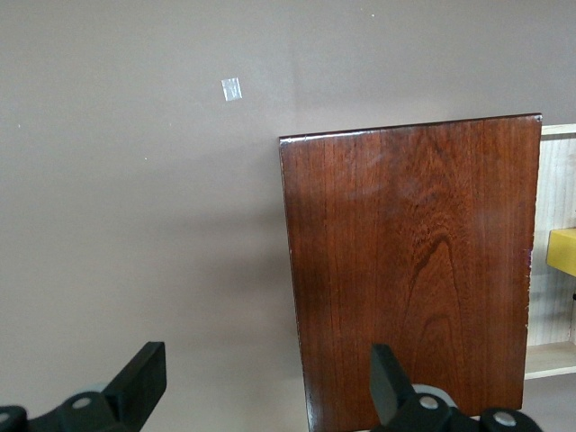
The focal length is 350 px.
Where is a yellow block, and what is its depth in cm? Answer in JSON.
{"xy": [562, 238], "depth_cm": 44.8}
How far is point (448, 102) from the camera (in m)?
0.53
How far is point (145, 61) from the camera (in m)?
0.49
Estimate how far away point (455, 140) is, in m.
0.33
